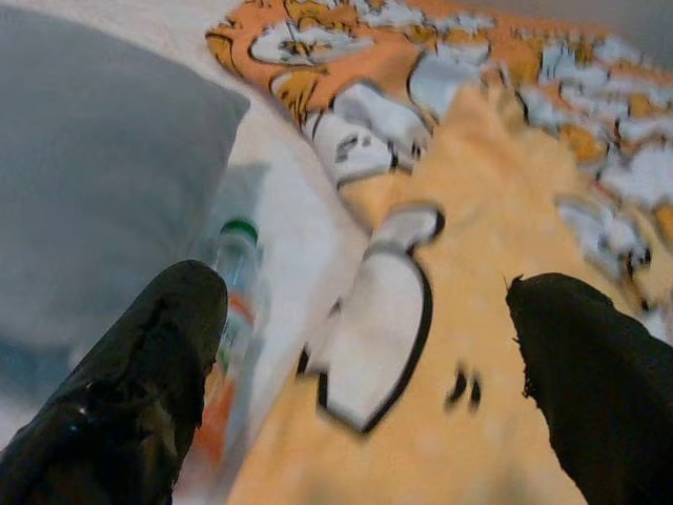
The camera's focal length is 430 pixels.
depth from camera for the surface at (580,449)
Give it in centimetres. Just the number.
7.4
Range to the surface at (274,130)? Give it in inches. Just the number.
18.0
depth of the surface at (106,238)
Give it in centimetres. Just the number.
20.1
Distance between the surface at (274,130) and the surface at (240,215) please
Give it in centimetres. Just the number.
14.1
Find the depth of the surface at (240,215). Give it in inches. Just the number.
14.0
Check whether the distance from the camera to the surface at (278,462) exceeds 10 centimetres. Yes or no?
yes
